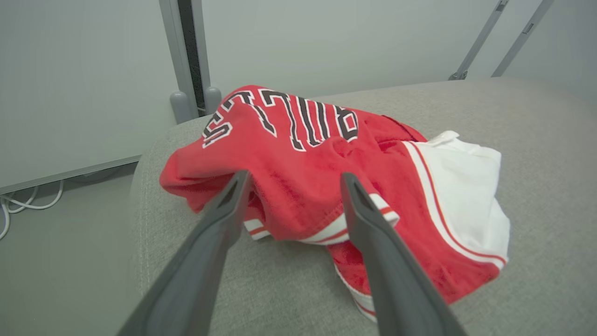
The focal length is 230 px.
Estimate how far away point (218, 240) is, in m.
0.073
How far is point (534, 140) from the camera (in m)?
0.312
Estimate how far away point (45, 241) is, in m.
0.484
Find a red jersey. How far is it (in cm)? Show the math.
Pixel: (317, 154)
Edges: (220, 104), (498, 274)
Size in the image = √((498 − 220)² + (274 − 104)²) = 326 px
Physical size ≈ 22.3 cm
Distance = focal length × physical size ÷ size in the image = 230 × 22.3 ÷ 326 = 15.7 cm
